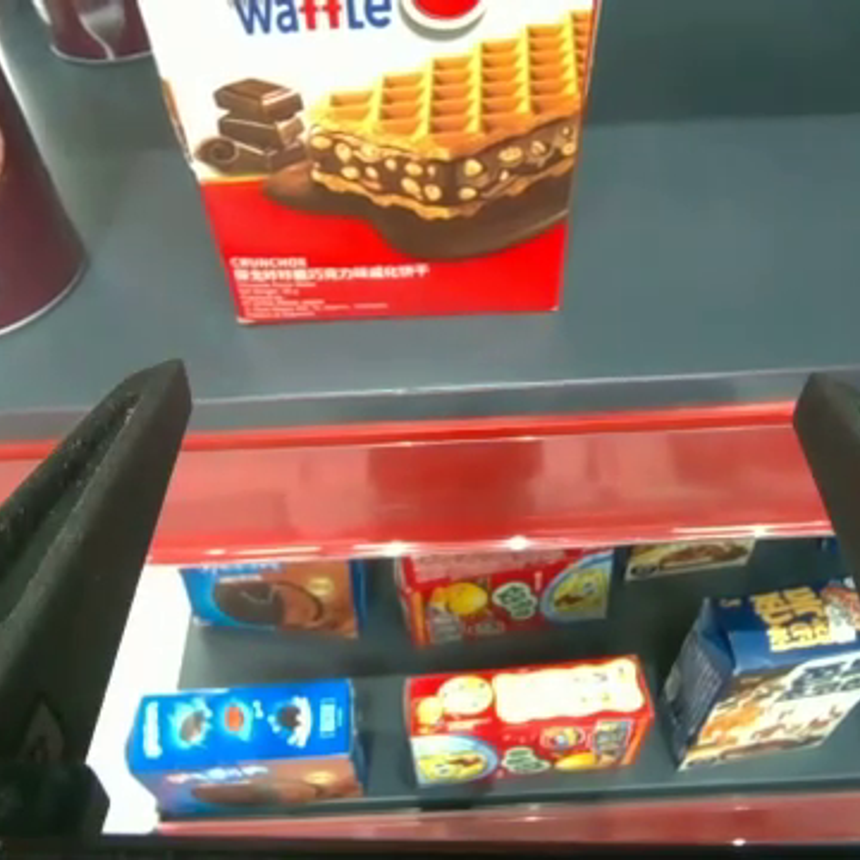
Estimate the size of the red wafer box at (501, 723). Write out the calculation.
True span ≈ 14.6 cm
Edge pixels: (408, 733), (651, 708)
Span in the image = √((651 - 408)² + (733 - 708)²) = 244 px
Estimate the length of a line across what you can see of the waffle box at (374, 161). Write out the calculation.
True span ≈ 9.7 cm
Edge pixels: (189, 161), (576, 161)
Span in the image = 576 - 189 = 387 px
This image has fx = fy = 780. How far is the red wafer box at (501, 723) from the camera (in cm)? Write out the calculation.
Depth = focal length × true span / span in the image = 780 × 14.6 / 244 = 46.7 cm
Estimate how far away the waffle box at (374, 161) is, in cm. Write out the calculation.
Depth = focal length × true span / span in the image = 780 × 9.7 / 387 = 19.6 cm
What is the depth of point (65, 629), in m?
0.09
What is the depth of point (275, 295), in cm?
22.6
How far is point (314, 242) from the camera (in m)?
0.21
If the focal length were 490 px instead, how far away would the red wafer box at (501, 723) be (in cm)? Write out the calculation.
Depth = focal length × true span / span in the image = 490 × 14.6 / 244 = 29.3 cm
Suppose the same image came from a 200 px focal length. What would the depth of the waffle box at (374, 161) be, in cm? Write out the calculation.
Depth = focal length × true span / span in the image = 200 × 9.7 / 387 = 5.0 cm
